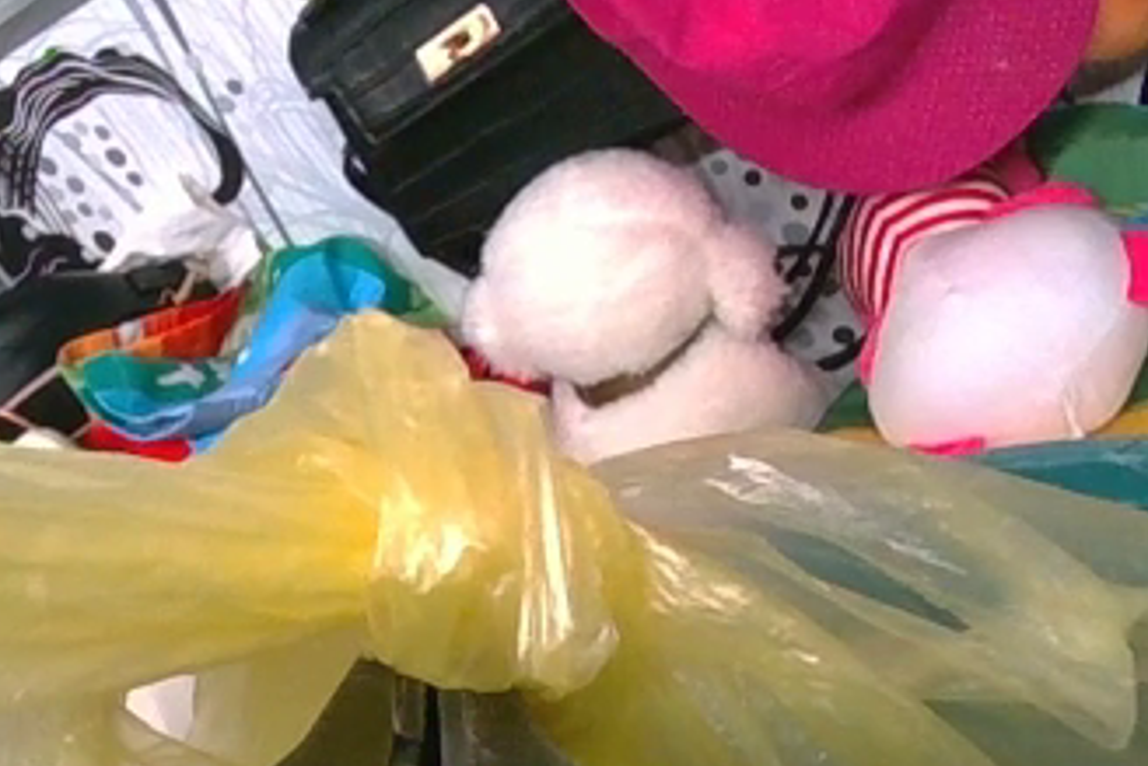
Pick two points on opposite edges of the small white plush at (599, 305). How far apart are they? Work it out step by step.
Physical size: about 15.3 cm
Edges: (462, 328), (777, 276)
Size in the image = sqrt((777 - 462)^2 + (328 - 276)^2) = 319 px
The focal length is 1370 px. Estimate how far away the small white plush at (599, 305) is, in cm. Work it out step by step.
Distance from the camera = focal length * physical size / size in the image = 1370 * 15.3 / 319 = 65.7 cm
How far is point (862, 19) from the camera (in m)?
0.498
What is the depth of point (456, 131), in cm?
66.0
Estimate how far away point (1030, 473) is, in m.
0.231
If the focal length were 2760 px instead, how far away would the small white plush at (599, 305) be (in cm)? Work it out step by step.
Distance from the camera = focal length * physical size / size in the image = 2760 * 15.3 / 319 = 132.4 cm
